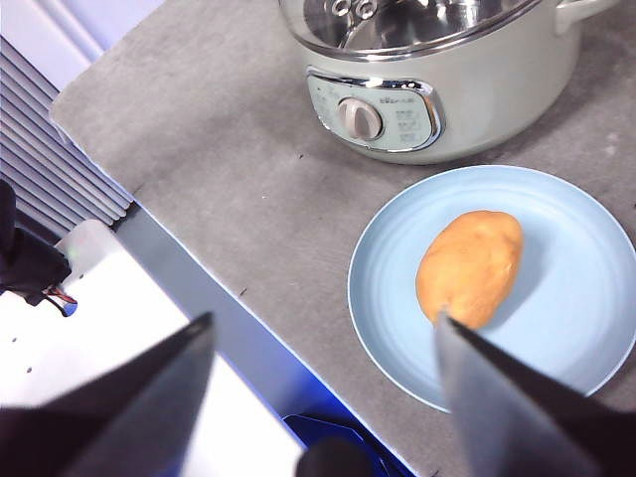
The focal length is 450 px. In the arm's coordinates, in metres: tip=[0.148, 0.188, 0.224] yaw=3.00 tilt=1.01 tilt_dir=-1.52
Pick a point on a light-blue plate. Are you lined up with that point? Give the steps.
Light-blue plate: at (566, 320)
Where the gripper would land if it went straight down: (411, 452)
Gap right in the image ≈ 0.116 m
Gap up in the image ≈ 0.077 m
Image right, in the arm's axes = (cos(yaw), sin(yaw)) = (cos(3.00), sin(3.00)) = (-0.990, 0.141)
Image up, in the arm's axes = (-sin(yaw), cos(yaw)) = (-0.141, -0.990)
Move = gap right × image right + gap up × image up = 0.116 × (-0.990, 0.141) + 0.077 × (-0.141, -0.990) = (-0.126, -0.060) m
New position = tip + move = (0.148, 0.188) + (-0.126, -0.060) = (0.022, 0.128) m
Distance to move = √((-0.126)² + (-0.060)²) = 0.140 m
Lined up (within 0.02 m)? 0.140 ≥ 0.02, so no
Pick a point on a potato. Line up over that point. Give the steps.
Potato: at (469, 265)
Where the gripper would land if it went straight down: (411, 452)
Gap right in the image ≈ 0.057 m
Gap up in the image ≈ 0.099 m
Image right, in the arm's axes = (cos(yaw), sin(yaw)) = (cos(3.00), sin(3.00)) = (-0.990, 0.141)
Image up, in the arm's axes = (-sin(yaw), cos(yaw)) = (-0.141, -0.990)
Move = gap right × image right + gap up × image up = 0.057 × (-0.990, 0.141) + 0.099 × (-0.141, -0.990) = (-0.070, -0.090) m
New position = tip + move = (0.148, 0.188) + (-0.070, -0.090) = (0.078, 0.098) m
Distance to move = √((-0.070)² + (-0.090)²) = 0.114 m
Lined up before moving (within 0.02 m)? 0.114 ≥ 0.02, so no
